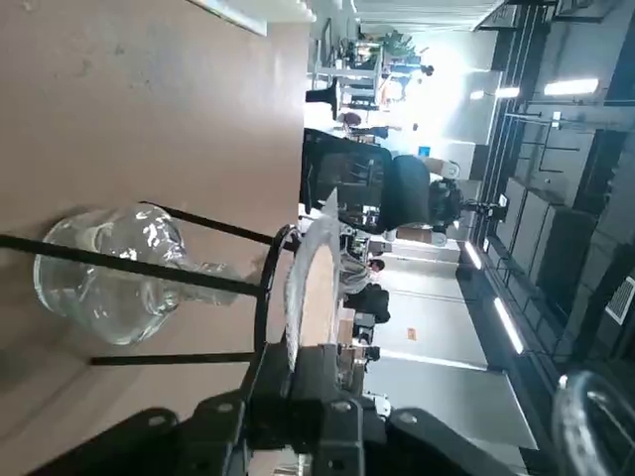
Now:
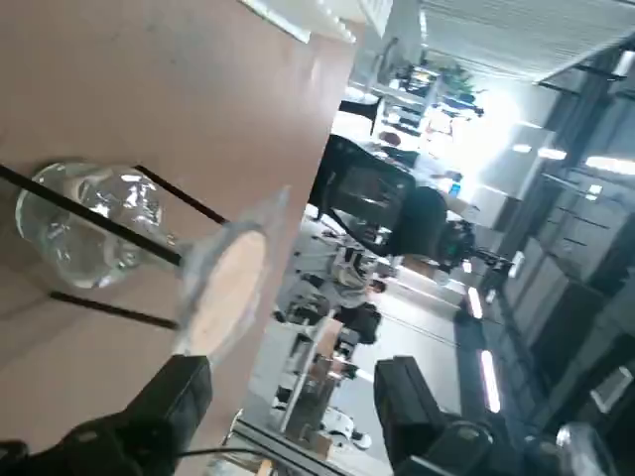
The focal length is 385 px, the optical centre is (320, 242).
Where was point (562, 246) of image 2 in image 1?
[540, 178]
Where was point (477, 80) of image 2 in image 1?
[417, 41]
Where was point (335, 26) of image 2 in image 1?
[296, 7]
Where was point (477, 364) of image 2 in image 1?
[491, 313]
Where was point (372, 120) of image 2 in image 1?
[333, 104]
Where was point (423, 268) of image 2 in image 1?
[418, 235]
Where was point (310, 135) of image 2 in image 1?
[286, 132]
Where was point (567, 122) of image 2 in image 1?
[512, 58]
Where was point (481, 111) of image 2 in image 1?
[430, 69]
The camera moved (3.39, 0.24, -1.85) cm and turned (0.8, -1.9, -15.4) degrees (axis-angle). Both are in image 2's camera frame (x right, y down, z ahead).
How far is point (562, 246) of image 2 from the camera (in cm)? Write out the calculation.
In image 1: (540, 178)
Lens distortion: small
Corrected for the turn = (540, 178) rotated by (-0.8, 1.9, 15.4) degrees = (566, 246)
Parallax in x = 566 - 562 = 4 px, too small to triangulate
Depth ≈ 521.8 cm
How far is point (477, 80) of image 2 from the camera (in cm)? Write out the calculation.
In image 1: (417, 41)
Lens distortion: small
Corrected for the turn = (417, 41) rotated by (-0.8, 1.9, 15.4) degrees = (479, 80)
Parallax in x = 479 - 477 = 2 px, too small to triangulate
Depth ≈ 555.2 cm
